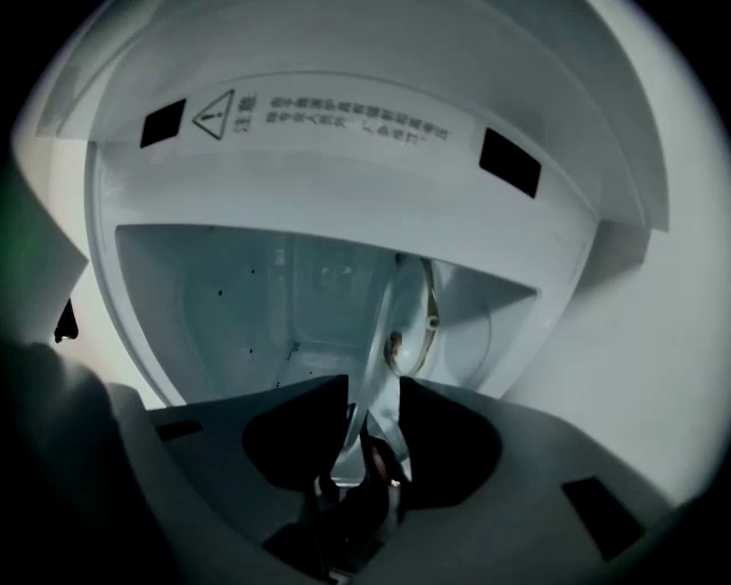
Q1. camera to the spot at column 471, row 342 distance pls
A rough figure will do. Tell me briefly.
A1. Its depth is about 0.10 m.

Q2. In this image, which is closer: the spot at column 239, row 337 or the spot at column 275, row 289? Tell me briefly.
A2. The nearer one is the spot at column 239, row 337.

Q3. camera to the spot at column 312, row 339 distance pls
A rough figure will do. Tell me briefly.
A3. The spot at column 312, row 339 sits about 0.35 m away.

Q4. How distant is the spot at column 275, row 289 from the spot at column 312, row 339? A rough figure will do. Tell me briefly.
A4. ~0.16 m

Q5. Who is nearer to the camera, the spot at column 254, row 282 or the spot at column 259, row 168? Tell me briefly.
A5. The spot at column 259, row 168 sits closer.

